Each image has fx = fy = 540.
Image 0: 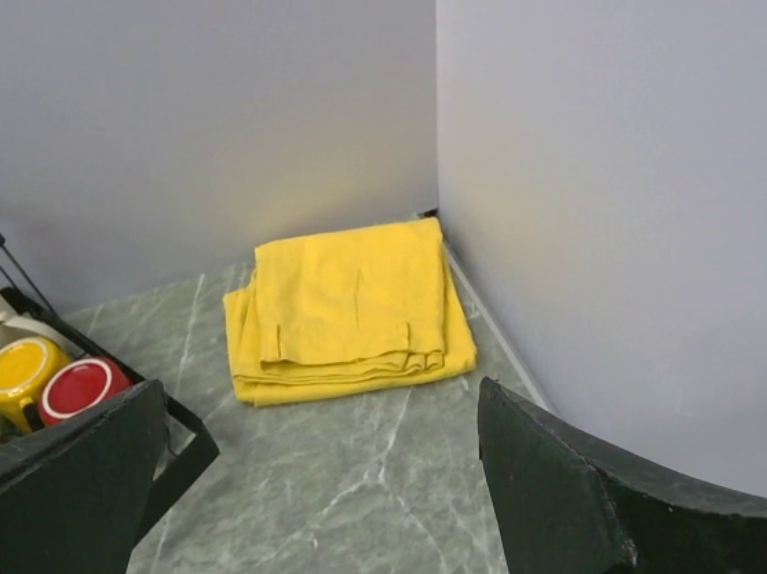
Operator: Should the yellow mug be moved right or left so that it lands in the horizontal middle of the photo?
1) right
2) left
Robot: 1
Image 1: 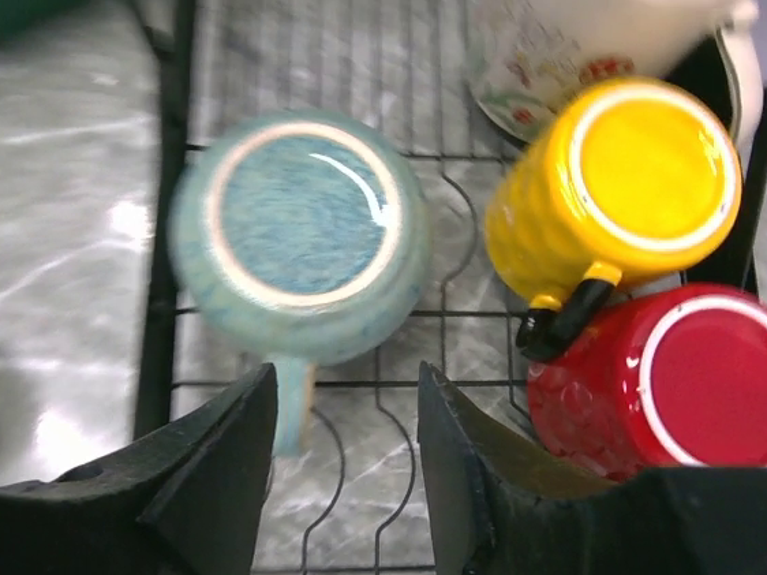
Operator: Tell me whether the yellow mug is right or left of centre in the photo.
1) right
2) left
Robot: 1
